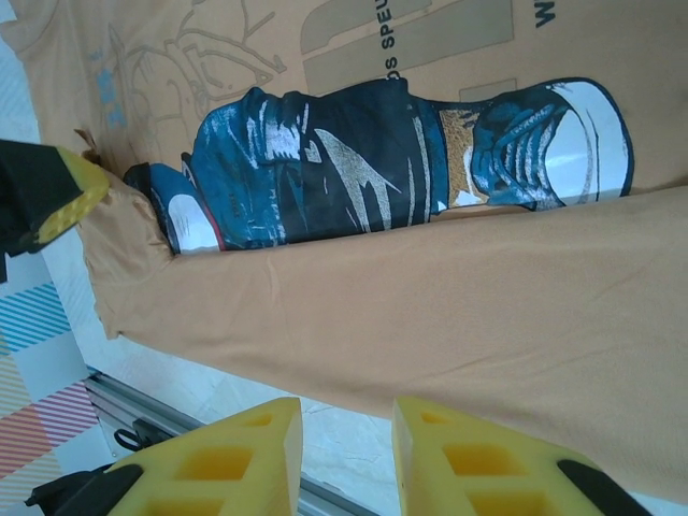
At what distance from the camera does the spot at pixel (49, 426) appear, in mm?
676 mm
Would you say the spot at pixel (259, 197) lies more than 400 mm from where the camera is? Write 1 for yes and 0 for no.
0
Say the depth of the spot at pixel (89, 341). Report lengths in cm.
60.6 cm
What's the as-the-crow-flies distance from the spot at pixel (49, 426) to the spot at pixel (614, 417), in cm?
79.8 cm
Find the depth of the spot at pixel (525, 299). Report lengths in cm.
16.9 cm
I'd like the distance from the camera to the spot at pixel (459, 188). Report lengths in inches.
6.8 in
